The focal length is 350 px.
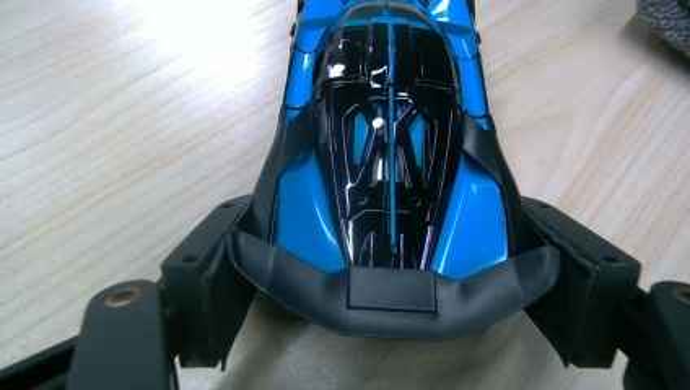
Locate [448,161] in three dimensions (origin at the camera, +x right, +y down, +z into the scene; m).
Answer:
(0.023, -0.008, 0.080)

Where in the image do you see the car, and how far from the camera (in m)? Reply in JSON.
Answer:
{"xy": [391, 122], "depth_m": 0.082}

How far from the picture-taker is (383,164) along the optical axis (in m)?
0.078

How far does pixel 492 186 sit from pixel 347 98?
3.9 centimetres

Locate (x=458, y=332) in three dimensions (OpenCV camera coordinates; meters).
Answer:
(0.019, 0.024, 0.060)

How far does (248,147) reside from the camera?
12.8 cm

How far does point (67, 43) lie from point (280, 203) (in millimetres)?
152

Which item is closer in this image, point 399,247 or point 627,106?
point 399,247

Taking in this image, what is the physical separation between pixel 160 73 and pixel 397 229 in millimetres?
129

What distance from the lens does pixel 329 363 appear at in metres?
0.092

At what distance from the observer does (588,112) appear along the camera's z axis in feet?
0.448

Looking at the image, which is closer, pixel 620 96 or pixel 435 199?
pixel 435 199

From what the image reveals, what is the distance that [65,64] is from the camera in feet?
0.490

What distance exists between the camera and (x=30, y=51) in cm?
15.3

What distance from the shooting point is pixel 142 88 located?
142 millimetres

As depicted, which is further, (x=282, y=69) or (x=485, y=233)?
(x=282, y=69)

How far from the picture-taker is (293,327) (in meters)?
0.097

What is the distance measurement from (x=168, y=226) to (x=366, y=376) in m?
0.075
